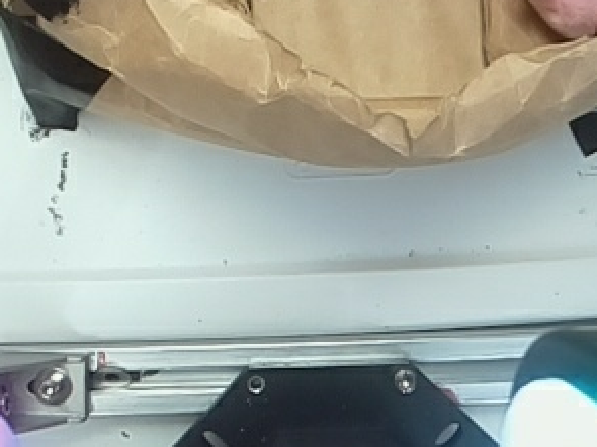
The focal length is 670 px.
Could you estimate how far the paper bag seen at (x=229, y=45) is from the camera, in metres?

About 0.164m.

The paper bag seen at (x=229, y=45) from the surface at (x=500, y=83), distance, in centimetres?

Looks like 6.9cm.

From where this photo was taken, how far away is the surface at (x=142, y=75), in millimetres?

Somewhere near 177mm.

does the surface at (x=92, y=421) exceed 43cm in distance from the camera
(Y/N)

N.

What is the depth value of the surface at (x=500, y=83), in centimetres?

16.9cm from the camera.

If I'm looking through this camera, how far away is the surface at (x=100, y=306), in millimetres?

Its depth is about 285mm.

